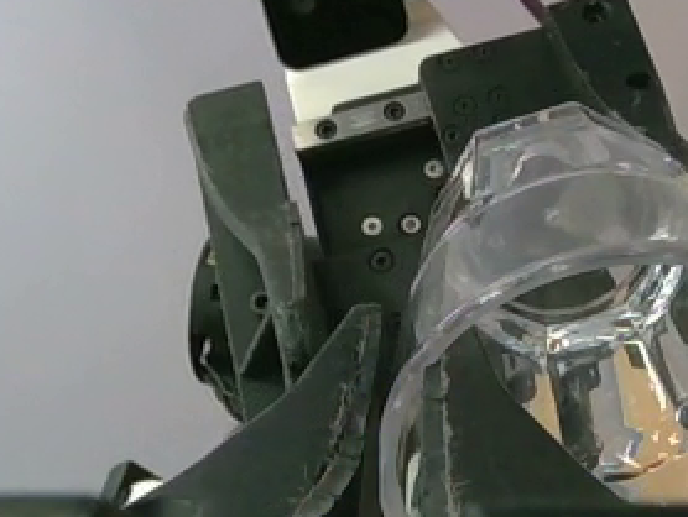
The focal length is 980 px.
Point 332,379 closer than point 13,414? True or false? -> true
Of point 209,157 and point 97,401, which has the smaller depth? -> point 209,157
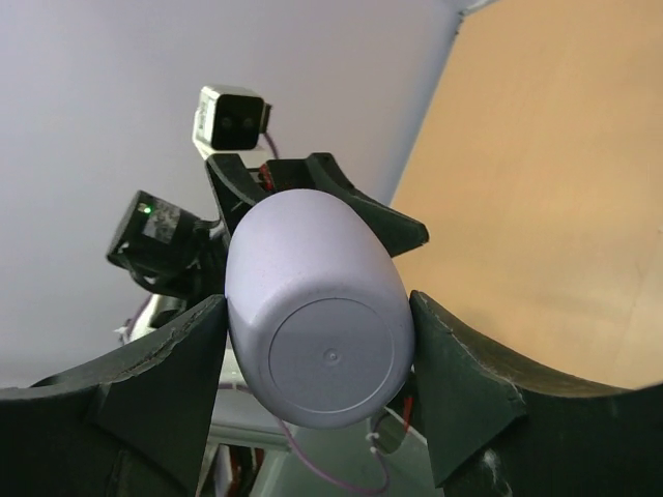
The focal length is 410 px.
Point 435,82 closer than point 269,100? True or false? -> false
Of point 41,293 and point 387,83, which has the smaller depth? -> point 41,293
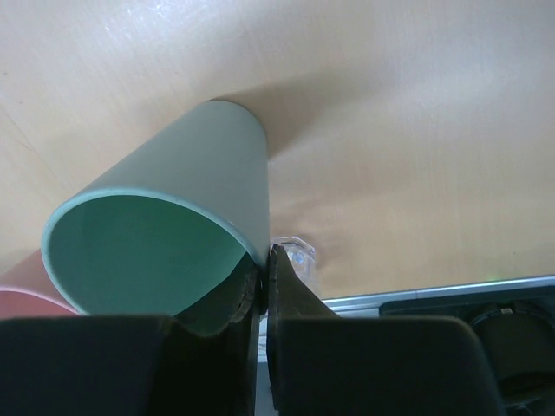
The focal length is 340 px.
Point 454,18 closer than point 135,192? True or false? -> false
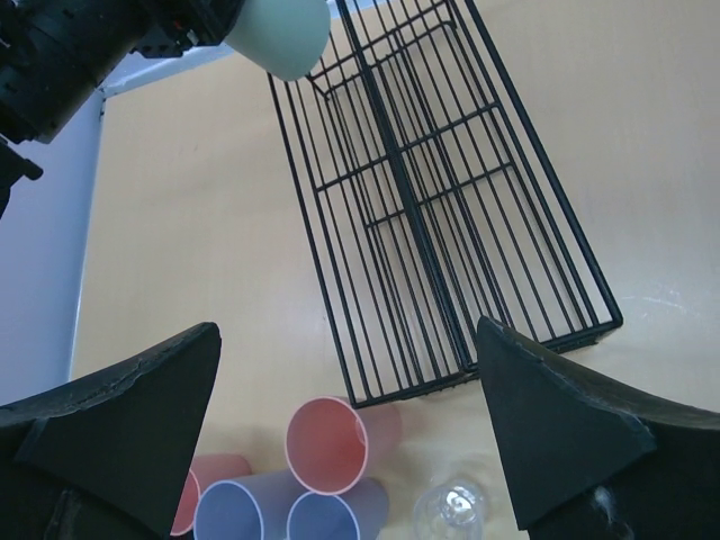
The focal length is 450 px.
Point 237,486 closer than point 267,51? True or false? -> false
